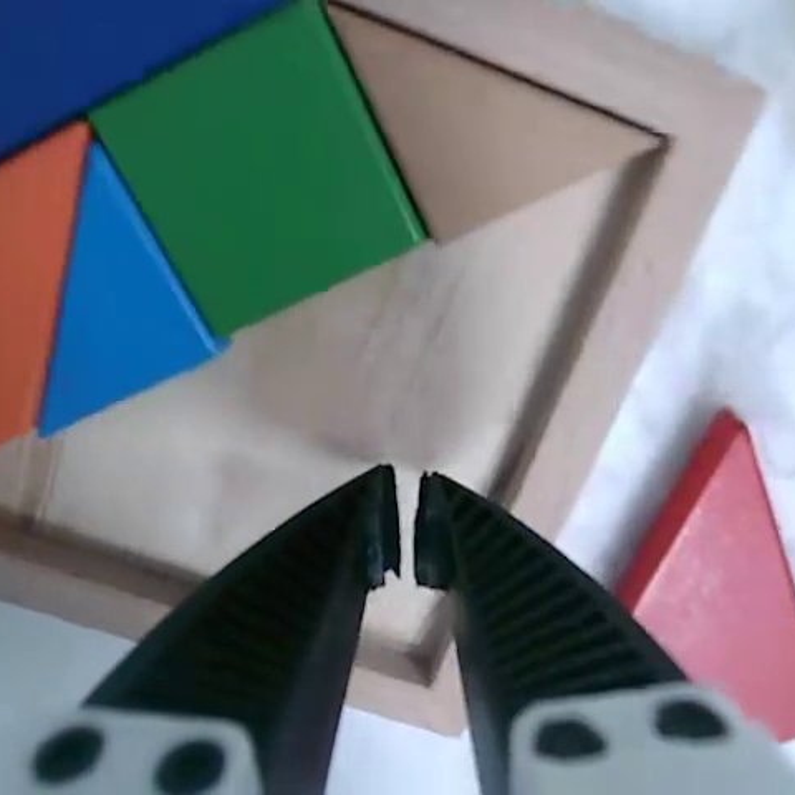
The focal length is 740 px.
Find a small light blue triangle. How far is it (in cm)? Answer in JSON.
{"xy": [120, 298], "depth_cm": 11.9}
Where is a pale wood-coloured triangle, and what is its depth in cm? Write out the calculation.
Pixel: (484, 141)
Opposite edges: (430, 228), (497, 70)
Size in the image = sqrt((497 - 430)^2 + (228 - 70)^2) = 172 px
Actual size ≈ 2.5 cm
Distance from the camera = focal length * actual size / size in the image = 740 * 2.5 / 172 = 10.8 cm
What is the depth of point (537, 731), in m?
0.074
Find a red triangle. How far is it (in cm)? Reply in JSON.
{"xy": [724, 580], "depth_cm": 13.4}
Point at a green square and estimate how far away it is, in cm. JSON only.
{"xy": [252, 166], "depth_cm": 11.1}
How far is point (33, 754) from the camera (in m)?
0.070
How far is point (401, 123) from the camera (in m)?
0.111
